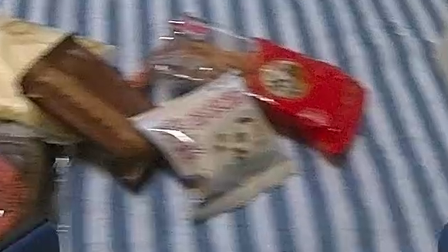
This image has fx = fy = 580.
Input: Which direction, as seen by the camera, would carry the brown biscuit packet at pixel [72, 84] away from the red packet at pixel [316, 102] rather than toward it: right or left?
A. left
B. right
Output: A
Input: Suppose a half-photo thumbnail must include the brown biscuit packet at pixel [72, 84]. Which half, right or left, should it show?
A. left
B. right
Output: A
Input: If the camera pans right, will the red packet at pixel [316, 102] drift toward the middle of the frame?
A. yes
B. no
Output: A
